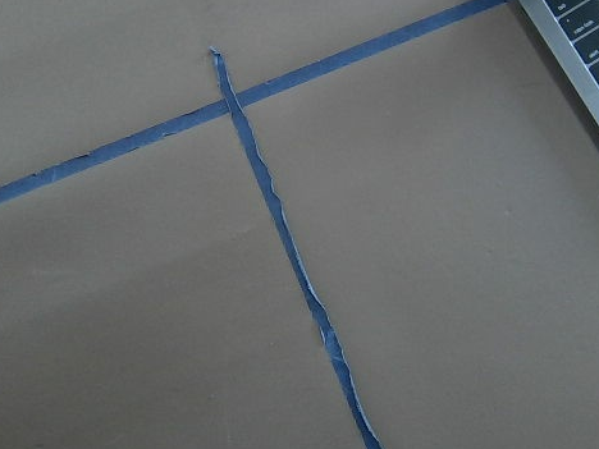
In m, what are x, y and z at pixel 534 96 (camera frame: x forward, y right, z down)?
(0.390, 0.157, -0.086)

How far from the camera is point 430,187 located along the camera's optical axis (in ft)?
1.27

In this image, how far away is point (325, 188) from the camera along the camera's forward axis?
39.0 cm

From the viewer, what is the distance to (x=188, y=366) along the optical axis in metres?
0.39

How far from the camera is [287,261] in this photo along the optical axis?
0.39 m

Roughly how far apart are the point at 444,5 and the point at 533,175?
0.422 feet

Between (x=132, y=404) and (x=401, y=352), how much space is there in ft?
0.57

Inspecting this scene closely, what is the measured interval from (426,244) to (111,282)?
0.20m

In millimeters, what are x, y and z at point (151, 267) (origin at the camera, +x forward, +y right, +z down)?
(390, -95, 28)

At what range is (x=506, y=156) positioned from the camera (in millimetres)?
388

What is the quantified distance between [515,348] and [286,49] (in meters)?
0.25

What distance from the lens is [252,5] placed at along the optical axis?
0.40 metres

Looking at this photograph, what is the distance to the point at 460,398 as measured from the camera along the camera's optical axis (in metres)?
0.38

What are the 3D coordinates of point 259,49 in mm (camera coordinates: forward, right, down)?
(394, -27, -116)

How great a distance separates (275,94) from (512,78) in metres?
0.16

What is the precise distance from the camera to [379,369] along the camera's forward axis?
38.5 centimetres

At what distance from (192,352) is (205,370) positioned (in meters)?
0.01

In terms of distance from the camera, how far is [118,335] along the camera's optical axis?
0.39 metres
